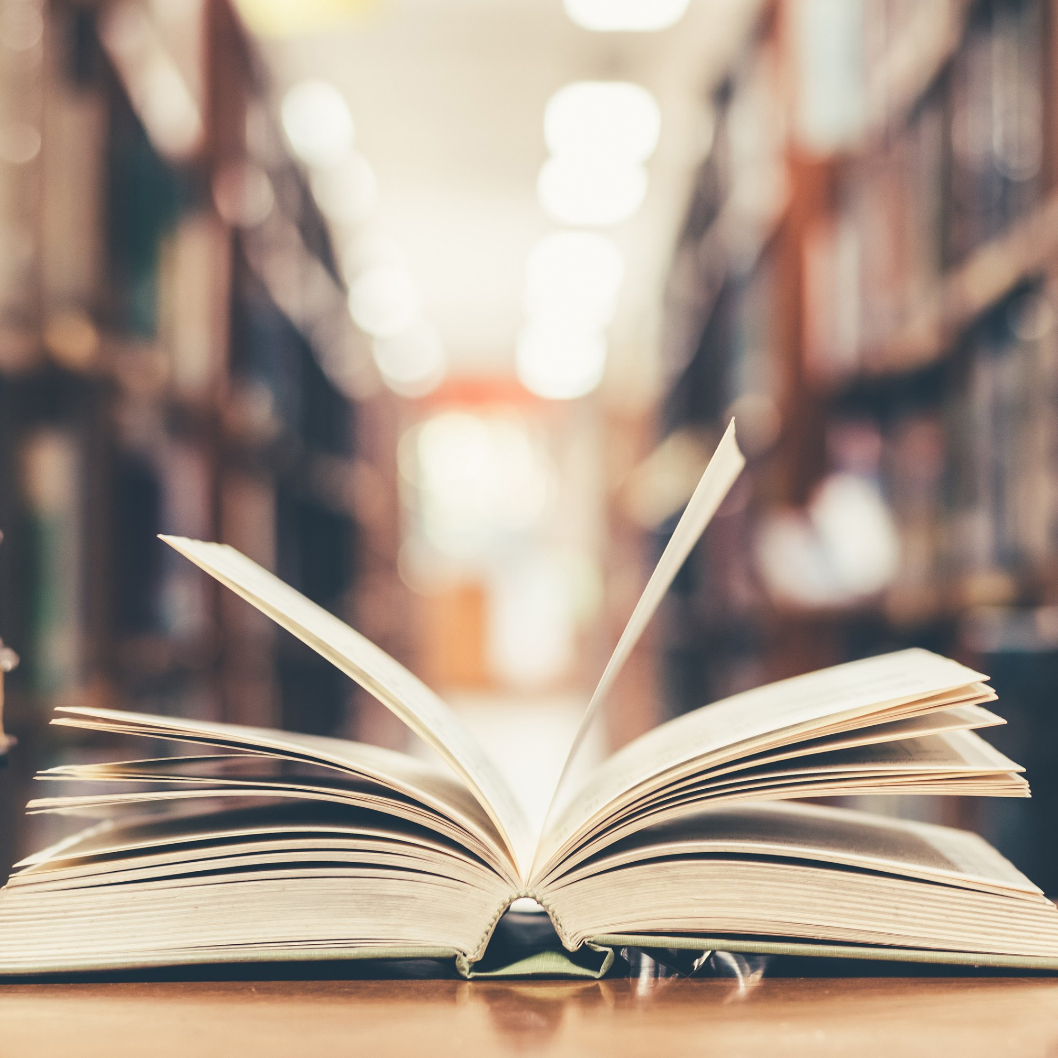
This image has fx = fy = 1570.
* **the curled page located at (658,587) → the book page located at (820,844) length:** 9 centimetres.
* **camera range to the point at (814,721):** 45 centimetres.
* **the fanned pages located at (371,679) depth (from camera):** 46 centimetres.
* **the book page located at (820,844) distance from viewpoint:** 46 centimetres.
